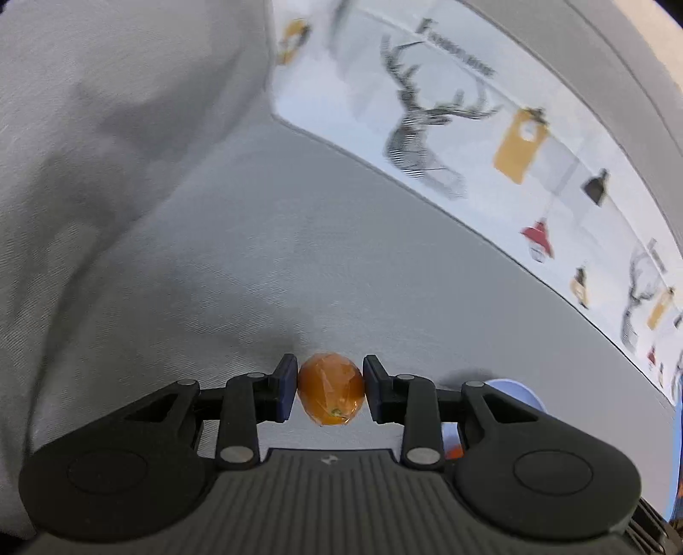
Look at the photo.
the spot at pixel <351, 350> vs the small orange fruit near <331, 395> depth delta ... 11.6 cm
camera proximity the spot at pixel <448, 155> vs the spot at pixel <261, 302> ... The spot at pixel <261, 302>
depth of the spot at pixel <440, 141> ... 38.8 cm
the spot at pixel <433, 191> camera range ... 37.6 cm
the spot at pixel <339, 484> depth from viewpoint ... 5.1 cm
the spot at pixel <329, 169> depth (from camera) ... 32.5 cm
